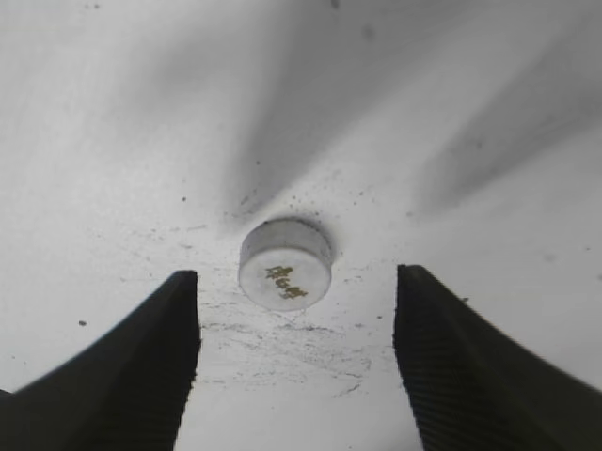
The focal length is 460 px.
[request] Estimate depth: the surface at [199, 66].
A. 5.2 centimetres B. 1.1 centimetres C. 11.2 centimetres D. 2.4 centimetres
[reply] C
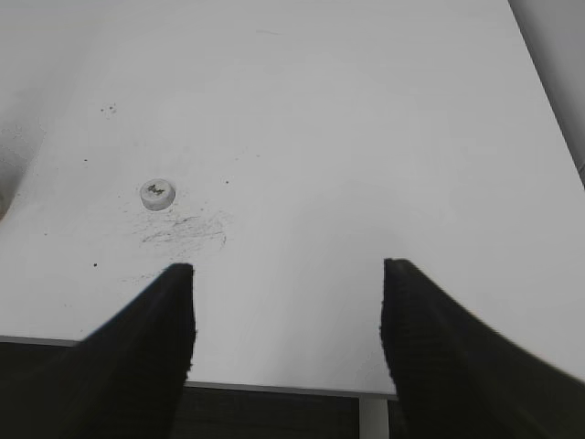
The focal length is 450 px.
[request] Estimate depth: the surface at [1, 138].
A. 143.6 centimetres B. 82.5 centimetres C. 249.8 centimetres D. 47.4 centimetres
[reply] D
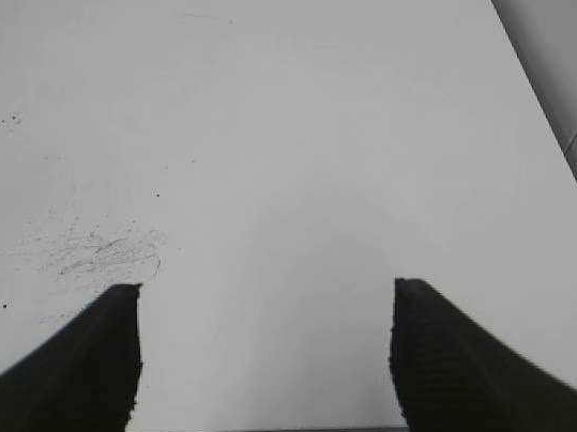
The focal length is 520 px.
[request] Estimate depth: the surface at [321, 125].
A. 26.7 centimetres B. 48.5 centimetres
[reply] B
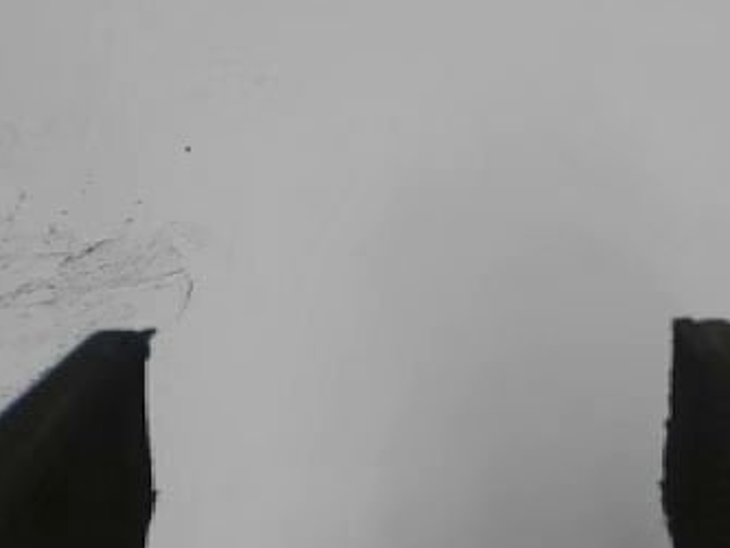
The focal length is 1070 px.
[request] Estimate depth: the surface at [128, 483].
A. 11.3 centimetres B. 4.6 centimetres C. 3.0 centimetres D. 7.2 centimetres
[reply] A
